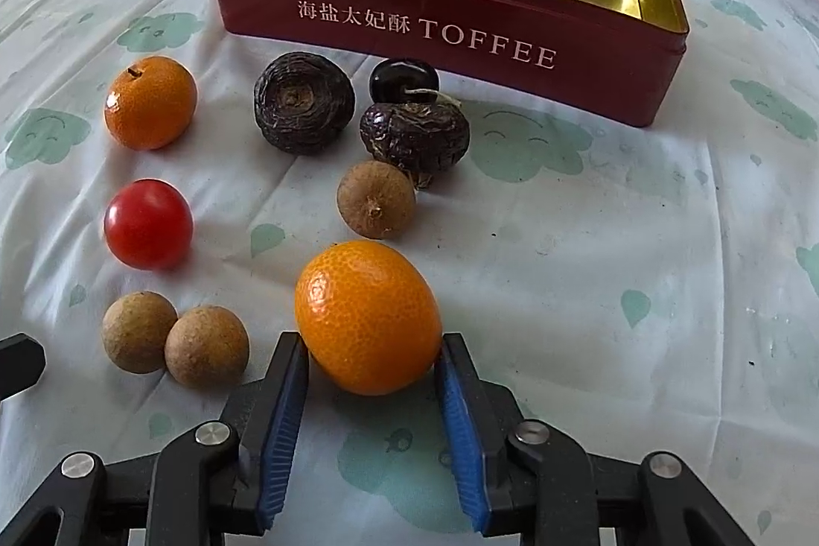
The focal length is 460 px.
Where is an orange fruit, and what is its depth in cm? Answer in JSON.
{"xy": [365, 313], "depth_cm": 10.4}
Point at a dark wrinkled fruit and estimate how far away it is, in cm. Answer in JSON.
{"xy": [304, 101], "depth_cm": 16.2}
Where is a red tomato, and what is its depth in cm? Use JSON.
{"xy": [147, 223], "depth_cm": 13.2}
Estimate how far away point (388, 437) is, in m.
0.116
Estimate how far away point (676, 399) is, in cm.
11.3
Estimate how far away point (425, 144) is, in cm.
14.2
